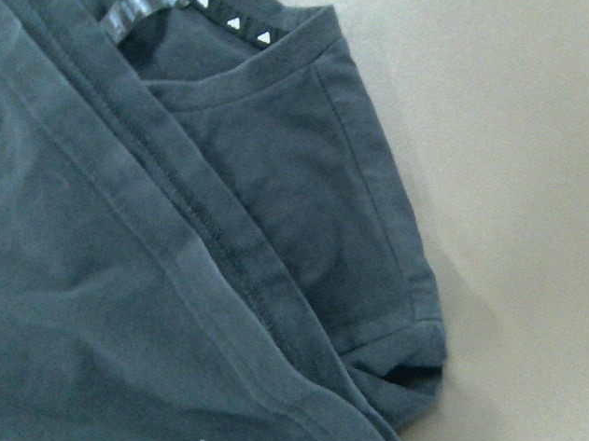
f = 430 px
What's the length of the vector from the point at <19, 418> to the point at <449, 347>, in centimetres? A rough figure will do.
about 19 cm
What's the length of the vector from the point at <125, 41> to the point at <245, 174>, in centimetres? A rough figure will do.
about 9 cm
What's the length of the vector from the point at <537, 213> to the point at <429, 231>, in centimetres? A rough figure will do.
about 5 cm
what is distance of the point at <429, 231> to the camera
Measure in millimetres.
about 193 mm
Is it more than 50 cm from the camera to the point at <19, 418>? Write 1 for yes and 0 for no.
0
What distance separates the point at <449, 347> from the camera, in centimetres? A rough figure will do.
about 19 cm
